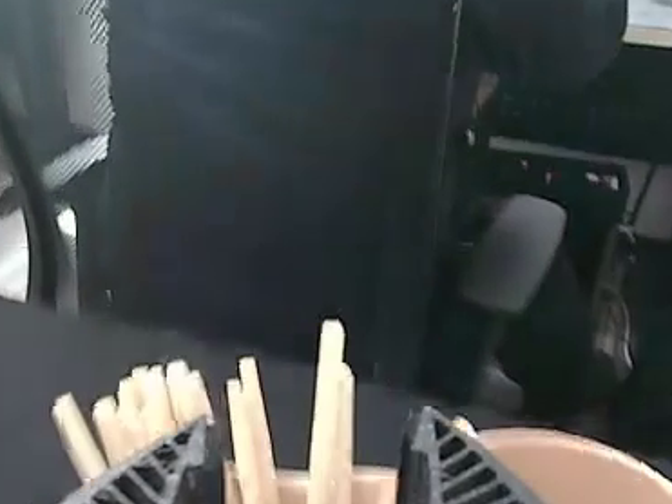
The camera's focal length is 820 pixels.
From the camera's point of view, is point <243, 214> or point <354, 8> farther away?
[A] point <354, 8>
[B] point <243, 214>
[B] point <243, 214>
Between point <386, 434> and point <274, 423>, what's the distance?
[A] 0.036 m
[B] 0.061 m
[B] 0.061 m
Between point <243, 214> and point <200, 272>, how far is it?
[A] 0.069 m
[B] 0.034 m
[C] 0.140 m
[A] 0.069 m
How far is point <91, 359> to point <354, 8>?
[A] 0.272 m
[B] 0.134 m
[C] 0.066 m
[A] 0.272 m
how far away is point <299, 247> from the camera in this shot
[A] 1.064 m
[B] 0.373 m
[C] 0.630 m
[C] 0.630 m
How far does point <200, 272> lie from the point of view of this shot?
[A] 1.315 m
[B] 0.665 m
[B] 0.665 m
